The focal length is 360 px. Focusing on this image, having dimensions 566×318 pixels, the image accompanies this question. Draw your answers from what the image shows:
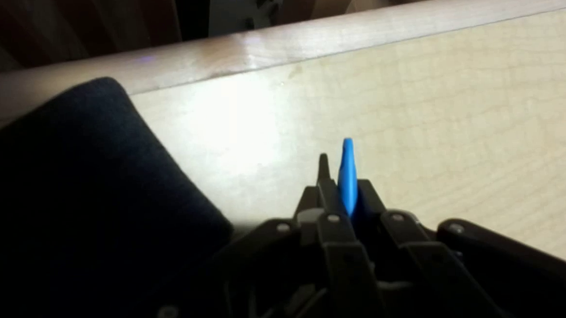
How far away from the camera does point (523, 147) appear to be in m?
0.22

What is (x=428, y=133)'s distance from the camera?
20.5 centimetres

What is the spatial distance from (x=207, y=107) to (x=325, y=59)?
0.226ft

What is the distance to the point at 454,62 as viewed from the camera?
0.21m

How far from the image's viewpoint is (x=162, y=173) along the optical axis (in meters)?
0.17

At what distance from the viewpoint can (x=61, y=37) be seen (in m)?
0.24

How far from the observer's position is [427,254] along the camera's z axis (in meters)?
0.10

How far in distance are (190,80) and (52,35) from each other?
0.443 ft

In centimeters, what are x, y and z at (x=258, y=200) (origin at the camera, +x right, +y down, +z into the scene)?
(-1.3, 2.1, 17.9)

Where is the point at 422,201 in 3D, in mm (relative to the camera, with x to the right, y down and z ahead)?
(78, 24, 201)

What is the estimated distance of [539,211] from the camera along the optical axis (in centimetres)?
22.0

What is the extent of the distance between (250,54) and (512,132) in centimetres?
16.4

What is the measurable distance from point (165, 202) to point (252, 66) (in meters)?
0.08

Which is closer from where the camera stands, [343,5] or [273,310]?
[273,310]

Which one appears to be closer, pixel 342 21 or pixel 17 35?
pixel 342 21

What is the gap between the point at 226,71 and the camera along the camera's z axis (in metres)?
0.18

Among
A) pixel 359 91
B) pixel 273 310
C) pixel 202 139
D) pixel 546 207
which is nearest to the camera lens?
pixel 273 310

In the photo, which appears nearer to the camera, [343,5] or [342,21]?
[342,21]

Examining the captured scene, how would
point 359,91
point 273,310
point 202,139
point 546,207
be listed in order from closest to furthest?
point 273,310
point 202,139
point 359,91
point 546,207

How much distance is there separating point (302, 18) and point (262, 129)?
104 mm

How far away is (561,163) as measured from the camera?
0.743 feet

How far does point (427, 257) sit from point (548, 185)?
176mm

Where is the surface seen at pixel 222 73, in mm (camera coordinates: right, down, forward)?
(-31, -43, 180)
